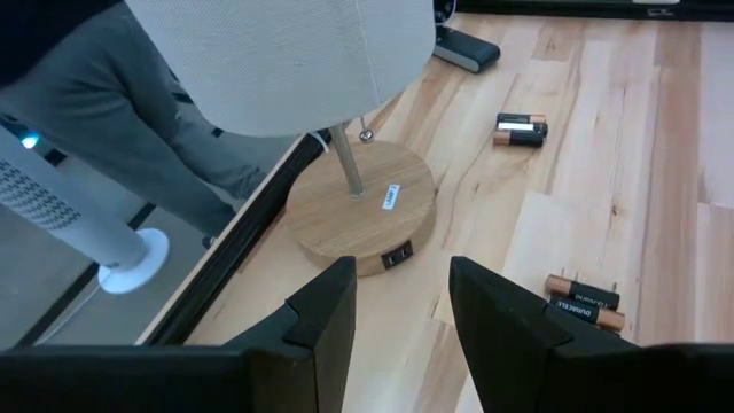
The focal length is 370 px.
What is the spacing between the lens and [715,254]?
28.0cm

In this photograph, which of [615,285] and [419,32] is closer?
[419,32]

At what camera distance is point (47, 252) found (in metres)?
1.63

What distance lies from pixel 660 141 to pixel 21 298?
2.09 metres

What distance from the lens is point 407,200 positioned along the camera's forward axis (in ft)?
1.07

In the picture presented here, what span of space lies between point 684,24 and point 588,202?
12.45 inches

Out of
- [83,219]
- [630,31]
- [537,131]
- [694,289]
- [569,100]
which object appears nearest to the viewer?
[694,289]

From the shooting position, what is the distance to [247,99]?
176 millimetres

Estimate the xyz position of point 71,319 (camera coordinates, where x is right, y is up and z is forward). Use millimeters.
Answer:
(-1117, -408, 1374)

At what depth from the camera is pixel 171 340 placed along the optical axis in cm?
31.1

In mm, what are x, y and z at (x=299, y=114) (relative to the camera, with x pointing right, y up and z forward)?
(-34, 46, 179)

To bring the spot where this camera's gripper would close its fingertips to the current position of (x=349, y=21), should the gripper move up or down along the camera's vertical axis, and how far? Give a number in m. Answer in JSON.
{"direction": "up", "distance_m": 0.098}

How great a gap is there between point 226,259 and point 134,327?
1.23m

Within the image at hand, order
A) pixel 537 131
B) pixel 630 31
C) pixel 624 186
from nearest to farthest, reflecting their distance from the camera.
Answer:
pixel 624 186 → pixel 537 131 → pixel 630 31

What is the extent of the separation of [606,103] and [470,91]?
146 millimetres

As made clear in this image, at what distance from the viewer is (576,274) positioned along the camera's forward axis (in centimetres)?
29.2

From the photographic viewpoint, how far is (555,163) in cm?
36.2

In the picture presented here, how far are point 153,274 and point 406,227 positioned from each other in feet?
4.68

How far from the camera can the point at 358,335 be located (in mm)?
295

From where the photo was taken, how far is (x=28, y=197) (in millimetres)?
1104

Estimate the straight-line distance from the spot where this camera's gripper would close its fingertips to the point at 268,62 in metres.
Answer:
0.11

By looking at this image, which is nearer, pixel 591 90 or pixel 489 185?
pixel 489 185

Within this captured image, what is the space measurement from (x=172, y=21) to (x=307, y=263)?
231 mm

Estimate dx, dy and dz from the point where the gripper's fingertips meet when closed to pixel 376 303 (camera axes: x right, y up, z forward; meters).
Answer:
(-0.005, -0.058, 0.199)

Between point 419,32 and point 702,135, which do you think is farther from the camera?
point 702,135

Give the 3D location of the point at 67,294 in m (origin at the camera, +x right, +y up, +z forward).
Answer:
(-1.201, -0.332, 1.455)

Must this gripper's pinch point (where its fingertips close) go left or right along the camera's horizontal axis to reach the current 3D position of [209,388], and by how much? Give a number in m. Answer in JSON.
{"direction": "left", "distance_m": 0.026}
